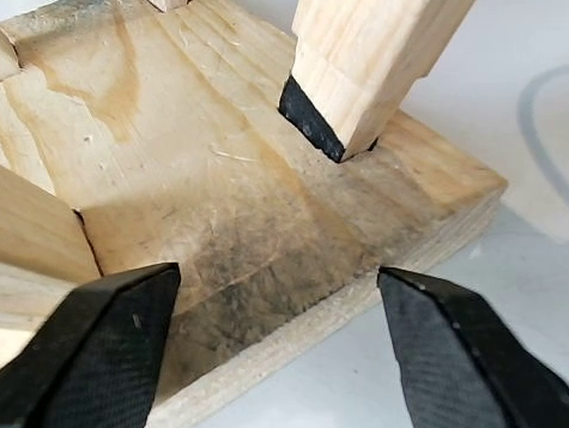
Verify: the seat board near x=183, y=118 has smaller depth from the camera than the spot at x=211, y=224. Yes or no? No
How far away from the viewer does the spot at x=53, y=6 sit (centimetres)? Approximately 22.1 centimetres
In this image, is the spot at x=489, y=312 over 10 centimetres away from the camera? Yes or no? No
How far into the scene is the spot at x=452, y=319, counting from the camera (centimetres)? Approximately 6.4 centimetres
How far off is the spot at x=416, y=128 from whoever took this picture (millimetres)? Approximately 133 millimetres
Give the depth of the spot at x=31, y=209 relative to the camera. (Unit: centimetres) Approximately 10.3 centimetres
